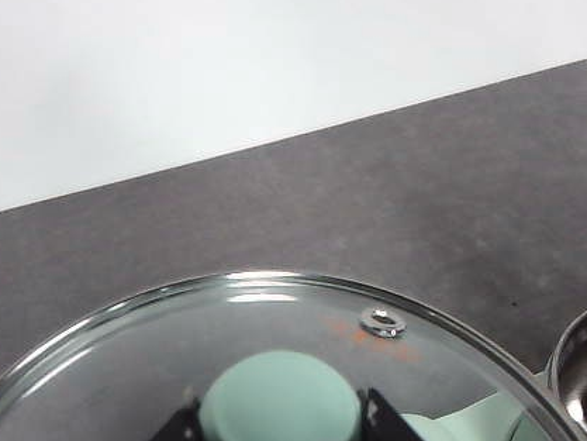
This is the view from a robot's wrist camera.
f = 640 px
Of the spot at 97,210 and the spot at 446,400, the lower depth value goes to the spot at 446,400.
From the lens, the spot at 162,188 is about 63 centimetres away.
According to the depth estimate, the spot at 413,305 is 18 centimetres from the camera.
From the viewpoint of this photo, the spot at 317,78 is 67 centimetres away.
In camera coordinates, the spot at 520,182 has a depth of 65 centimetres.
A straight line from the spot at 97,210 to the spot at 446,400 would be 50 centimetres long.
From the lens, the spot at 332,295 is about 18 centimetres away.
